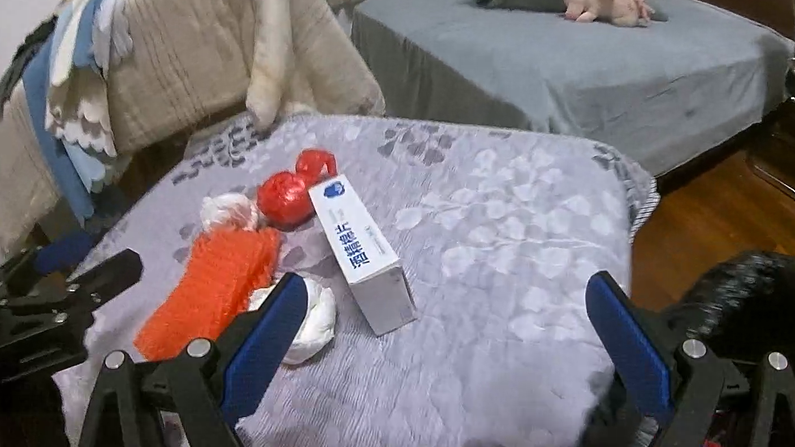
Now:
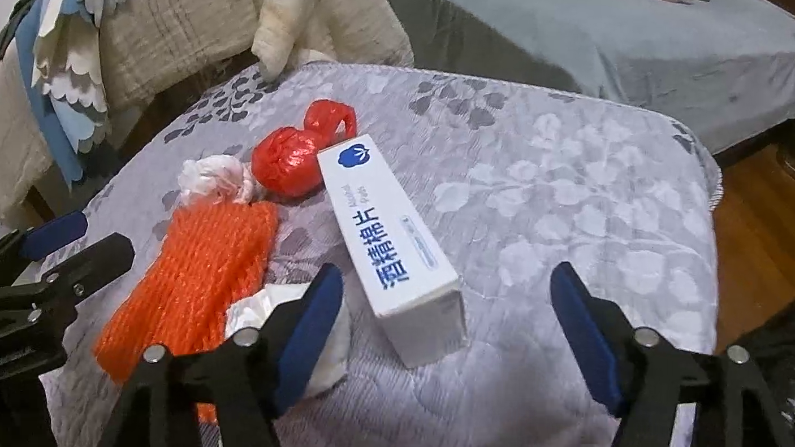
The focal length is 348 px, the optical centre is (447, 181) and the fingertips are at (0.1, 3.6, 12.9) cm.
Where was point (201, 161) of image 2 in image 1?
[216, 198]
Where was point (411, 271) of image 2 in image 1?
[370, 257]
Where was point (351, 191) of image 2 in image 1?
[333, 213]
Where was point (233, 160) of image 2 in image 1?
[243, 197]
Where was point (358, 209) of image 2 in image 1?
[338, 224]
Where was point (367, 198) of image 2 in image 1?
[343, 216]
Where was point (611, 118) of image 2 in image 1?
[539, 148]
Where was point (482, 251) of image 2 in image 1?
[429, 255]
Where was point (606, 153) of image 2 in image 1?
[533, 176]
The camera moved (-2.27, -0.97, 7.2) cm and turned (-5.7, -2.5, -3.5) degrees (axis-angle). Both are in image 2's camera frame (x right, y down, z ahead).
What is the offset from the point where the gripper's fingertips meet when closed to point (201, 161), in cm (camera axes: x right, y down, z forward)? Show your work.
Match in image 1: (216, 198)
Lens distortion: large, but it mostly cancels out here
Without the rotation = (216, 198) rotated by (5.7, 2.5, 3.5) degrees = (237, 150)
Parallax in x = 237 − 201 = 36 px
Pixels from centre = 237 − 447 = -210 px
Depth = (focal length × move right − pixels from centre × move ahead) / parallax = (348 × (-2.27) − (-210) × 7.2) / 36 = (-789.96 − (-1512)) / 36 = 722.04 / 36 = 20.1 cm
Right of the camera ≈ -17.5 cm
Down from the camera ≈ -1.4 cm
From the fingertips = (right, down, depth) − fingertips = (-17.5, -1.4, 20.1) − (0.1, 3.6, 12.9) = (-17.6, -5.0, 7.2) cm
Between the fingers? no
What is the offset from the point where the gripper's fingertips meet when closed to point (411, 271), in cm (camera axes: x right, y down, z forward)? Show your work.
Match in image 1: (370, 257)
Lens distortion: small
Without the rotation = (370, 257) rotated by (5.7, 2.5, 3.5) degrees = (384, 217)
Parallax in y = 217 − 271 = -54 px
Pixels from centre = 217 − 181 = 36 px
Depth = (focal length × move down − pixels from centre × move ahead) / parallax = (348 × (-0.97) − 36 × 7.2) / (-54) = (-337.56 − 259.2) / (-54) = -596.76 / (-54) = 11.1 cm
Right of the camera = (x − centre x) × depth / focal length = (411 − 447) × 11.1 / 348 = -1.1 cm
Down from the camera = (y − centre y) × depth / focal length = (271 − 181) × 11.1 / 348 = 2.9 cm
From the fingertips = (right, down, depth) − fingertips = (-1.1, 2.9, 11.1) − (0.1, 3.6, 12.9) = (-1.2, -0.7, -1.8) cm
Between the fingers? maybe
